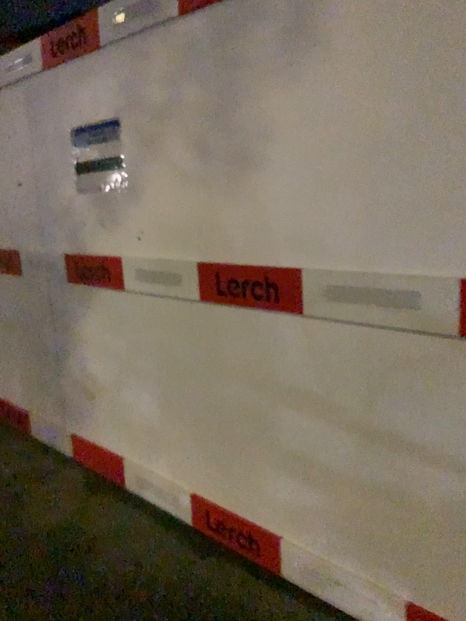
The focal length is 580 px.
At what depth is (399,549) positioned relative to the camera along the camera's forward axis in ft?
5.72

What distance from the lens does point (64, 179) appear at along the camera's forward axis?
2.78m

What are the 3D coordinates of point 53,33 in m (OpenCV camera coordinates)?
(-0.81, -1.24, 2.58)

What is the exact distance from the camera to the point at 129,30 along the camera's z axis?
86.8 inches

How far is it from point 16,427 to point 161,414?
147 cm

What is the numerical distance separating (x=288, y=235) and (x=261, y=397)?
23.6 inches

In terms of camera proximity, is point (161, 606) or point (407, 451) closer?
point (407, 451)

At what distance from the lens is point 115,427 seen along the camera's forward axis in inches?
113

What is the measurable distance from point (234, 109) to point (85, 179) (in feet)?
3.28

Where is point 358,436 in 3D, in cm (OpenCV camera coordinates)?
(39, 38, 178)

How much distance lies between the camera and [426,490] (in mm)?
1640

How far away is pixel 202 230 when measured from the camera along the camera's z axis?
213 cm

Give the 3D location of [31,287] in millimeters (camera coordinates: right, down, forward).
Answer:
(-1135, -131, 3282)

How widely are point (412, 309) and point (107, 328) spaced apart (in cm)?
162

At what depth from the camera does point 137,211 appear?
2397 mm

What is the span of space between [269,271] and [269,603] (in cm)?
111

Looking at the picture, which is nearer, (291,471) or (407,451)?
(407,451)

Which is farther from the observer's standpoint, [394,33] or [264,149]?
[264,149]

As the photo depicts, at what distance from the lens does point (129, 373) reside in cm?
268

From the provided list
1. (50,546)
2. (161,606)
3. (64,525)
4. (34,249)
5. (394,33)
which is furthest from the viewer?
(34,249)

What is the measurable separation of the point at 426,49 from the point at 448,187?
34cm

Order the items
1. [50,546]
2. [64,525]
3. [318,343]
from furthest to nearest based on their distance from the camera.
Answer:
[64,525]
[50,546]
[318,343]

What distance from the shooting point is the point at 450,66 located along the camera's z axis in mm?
1373
